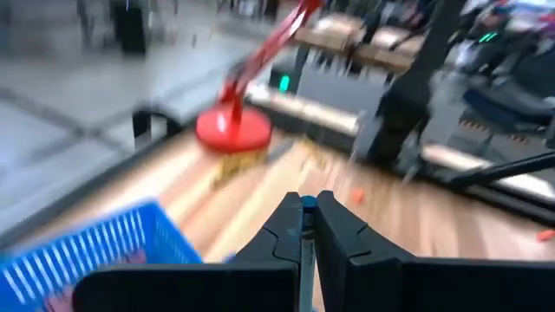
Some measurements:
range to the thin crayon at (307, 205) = 0.094 m
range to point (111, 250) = 0.303 m
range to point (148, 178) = 0.424 m
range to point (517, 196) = 0.520 m
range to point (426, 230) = 0.434 m
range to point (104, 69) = 2.739 m
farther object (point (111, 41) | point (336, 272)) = point (111, 41)
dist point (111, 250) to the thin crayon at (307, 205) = 0.296 m
